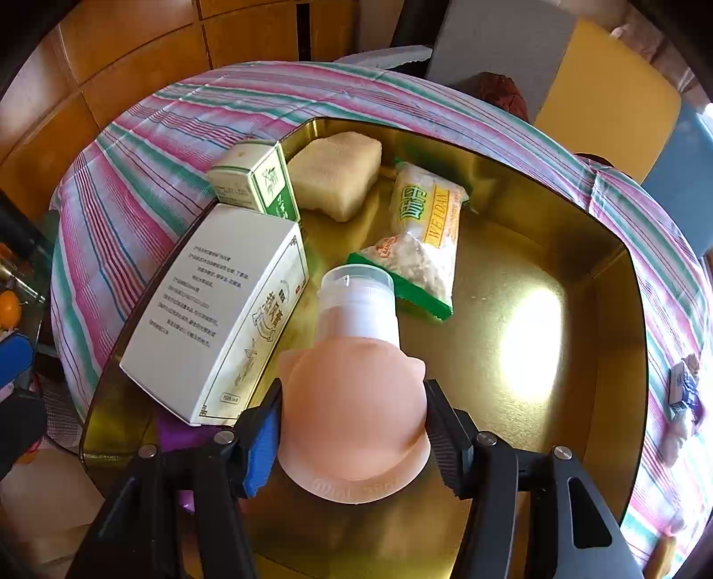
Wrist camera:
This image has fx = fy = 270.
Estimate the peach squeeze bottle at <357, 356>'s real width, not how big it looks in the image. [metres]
0.055 metres
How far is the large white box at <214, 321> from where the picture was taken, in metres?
0.097 metres
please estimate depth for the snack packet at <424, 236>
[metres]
0.138 metres
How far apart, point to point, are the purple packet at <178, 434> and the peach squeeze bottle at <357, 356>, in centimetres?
8.9 centimetres
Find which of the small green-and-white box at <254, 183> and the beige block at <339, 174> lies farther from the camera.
the beige block
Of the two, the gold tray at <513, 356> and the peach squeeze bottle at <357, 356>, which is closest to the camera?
the peach squeeze bottle
